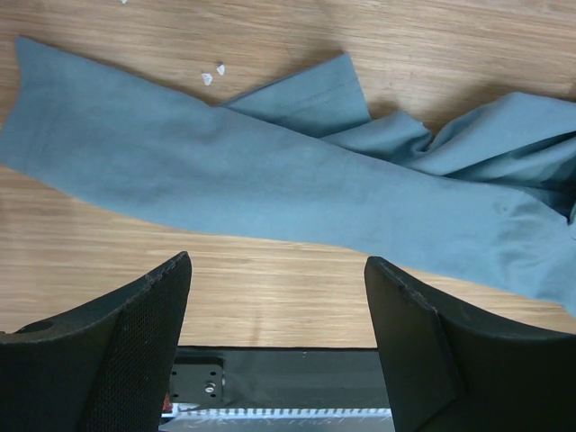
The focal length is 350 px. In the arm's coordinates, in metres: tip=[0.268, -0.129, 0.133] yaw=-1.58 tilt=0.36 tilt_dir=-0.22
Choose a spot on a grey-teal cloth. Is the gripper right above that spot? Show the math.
Grey-teal cloth: at (291, 161)
Going straight down, the gripper lands at: (270, 176)
Gap right in the picture ~ 0.013 m
Gap up in the picture ~ 0.009 m
Picture right, in the arm's axes = (cos(yaw), sin(yaw)) = (cos(-1.58), sin(-1.58)) = (-0.009, -1.000)
Picture up, in the arm's axes = (-sin(yaw), cos(yaw)) = (1.000, -0.009)
Move = gap right * picture right + gap up * picture up = 0.013 * (-0.009, -1.000) + 0.009 * (1.000, -0.009) = (0.009, -0.013) m
Target = tip + move = (0.268, -0.129) + (0.009, -0.013) = (0.277, -0.142) m
Distance to move = sqrt(0.009**2 + (-0.013)**2) = 0.016 m
Lined up (within 0.02 m)? 0.016 < 0.02, so yes
